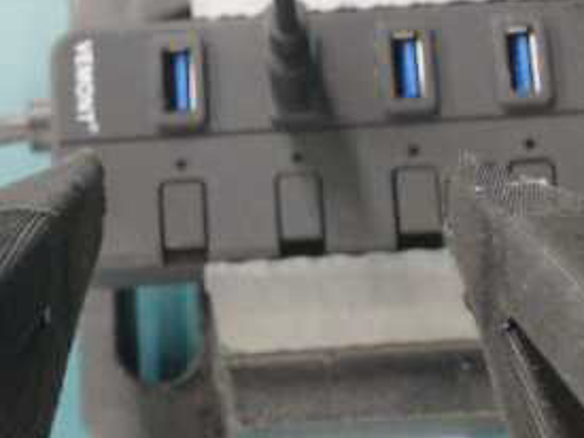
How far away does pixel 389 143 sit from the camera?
0.811 feet

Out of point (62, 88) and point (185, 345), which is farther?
point (185, 345)

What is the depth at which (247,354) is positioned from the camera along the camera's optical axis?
0.790ft

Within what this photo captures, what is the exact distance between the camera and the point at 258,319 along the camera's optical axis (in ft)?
0.792

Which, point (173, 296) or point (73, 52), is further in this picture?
point (173, 296)

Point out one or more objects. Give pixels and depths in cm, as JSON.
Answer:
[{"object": "USB", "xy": [287, 92], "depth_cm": 23.9}]

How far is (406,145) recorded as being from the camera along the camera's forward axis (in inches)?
9.73

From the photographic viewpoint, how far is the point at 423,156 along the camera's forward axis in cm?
24.7

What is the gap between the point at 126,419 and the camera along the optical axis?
28.4 cm

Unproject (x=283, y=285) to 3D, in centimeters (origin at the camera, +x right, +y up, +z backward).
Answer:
(-0.2, -1.2, -24.3)

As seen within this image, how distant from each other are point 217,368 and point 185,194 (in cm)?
3.8

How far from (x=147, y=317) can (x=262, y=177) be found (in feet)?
0.216

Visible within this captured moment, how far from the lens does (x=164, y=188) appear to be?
24.5cm

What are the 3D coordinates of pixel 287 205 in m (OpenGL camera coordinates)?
(-0.001, 0.002, -0.245)

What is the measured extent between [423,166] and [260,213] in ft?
0.100

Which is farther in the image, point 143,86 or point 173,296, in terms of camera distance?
point 173,296

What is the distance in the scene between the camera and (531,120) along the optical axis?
24.8 centimetres

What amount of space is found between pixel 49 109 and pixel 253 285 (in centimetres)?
5.2
